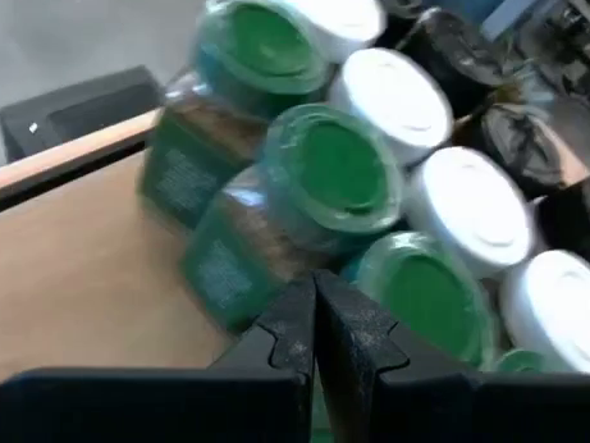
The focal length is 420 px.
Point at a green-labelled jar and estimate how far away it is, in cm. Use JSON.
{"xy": [255, 73], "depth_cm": 12.6}
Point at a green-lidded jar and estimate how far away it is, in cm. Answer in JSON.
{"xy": [408, 275], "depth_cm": 11.2}
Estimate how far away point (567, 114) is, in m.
2.30
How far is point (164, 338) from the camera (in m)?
0.18
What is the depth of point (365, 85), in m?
0.14
